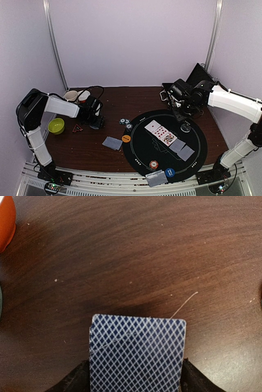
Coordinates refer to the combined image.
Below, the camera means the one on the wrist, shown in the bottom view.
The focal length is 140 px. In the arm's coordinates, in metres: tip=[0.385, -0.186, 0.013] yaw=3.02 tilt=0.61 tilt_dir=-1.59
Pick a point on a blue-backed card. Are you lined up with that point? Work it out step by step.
Blue-backed card: at (137, 353)
Where the gripper would land if it went straight down: (136, 368)
Offset right in the picture ≈ 0.002 m
Offset up in the picture ≈ 0.016 m
Picture right, in the arm's axes = (cos(yaw), sin(yaw)) = (cos(3.02), sin(3.02)) = (-0.993, 0.121)
Picture up, in the arm's axes = (-sin(yaw), cos(yaw)) = (-0.121, -0.993)
Move = offset right × picture right + offset up × picture up = 0.002 × (-0.993, 0.121) + 0.016 × (-0.121, -0.993) = (-0.004, -0.016) m
New position = tip + move = (0.385, -0.186) + (-0.004, -0.016) = (0.381, -0.202) m
Length of the move = √((-0.004)² + (-0.016)²) = 0.016 m
Lined up (within 0.02 m)? 0.016 < 0.02, so yes
